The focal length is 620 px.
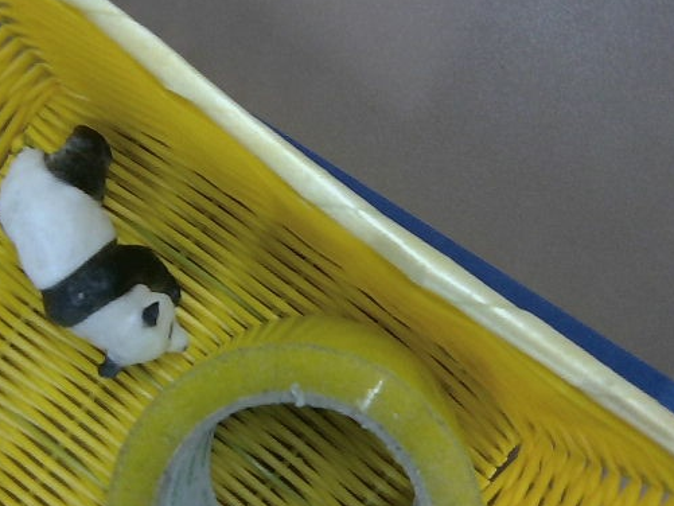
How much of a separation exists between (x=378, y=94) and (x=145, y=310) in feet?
0.376

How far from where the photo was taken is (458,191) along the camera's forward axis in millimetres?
233

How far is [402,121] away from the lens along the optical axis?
0.762 ft

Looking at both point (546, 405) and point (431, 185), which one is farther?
point (431, 185)

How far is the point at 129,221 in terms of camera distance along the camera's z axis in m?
0.235

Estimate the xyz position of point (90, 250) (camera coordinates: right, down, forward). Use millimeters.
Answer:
(-80, -1, 201)

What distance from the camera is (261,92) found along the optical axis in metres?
0.235

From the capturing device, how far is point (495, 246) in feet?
0.768

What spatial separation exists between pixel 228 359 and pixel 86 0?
0.356ft

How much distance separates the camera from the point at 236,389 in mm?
185

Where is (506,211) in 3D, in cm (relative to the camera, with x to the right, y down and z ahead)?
(6.3, -1.5, 23.3)

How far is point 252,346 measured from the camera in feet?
0.605

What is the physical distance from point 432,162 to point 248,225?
7.3 cm

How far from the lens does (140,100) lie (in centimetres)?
20.0

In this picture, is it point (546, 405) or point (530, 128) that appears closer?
point (546, 405)

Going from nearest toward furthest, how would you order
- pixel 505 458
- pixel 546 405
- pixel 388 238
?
pixel 388 238 < pixel 546 405 < pixel 505 458

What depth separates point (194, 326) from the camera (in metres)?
0.237

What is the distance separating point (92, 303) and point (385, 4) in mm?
149

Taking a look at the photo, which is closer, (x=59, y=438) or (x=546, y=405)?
(x=546, y=405)

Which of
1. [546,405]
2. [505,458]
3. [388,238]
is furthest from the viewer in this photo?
[505,458]

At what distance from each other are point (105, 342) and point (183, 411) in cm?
3.8

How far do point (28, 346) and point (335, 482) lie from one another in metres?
0.128

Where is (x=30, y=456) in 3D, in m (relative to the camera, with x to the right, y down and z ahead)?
(-0.122, 0.081, 0.247)
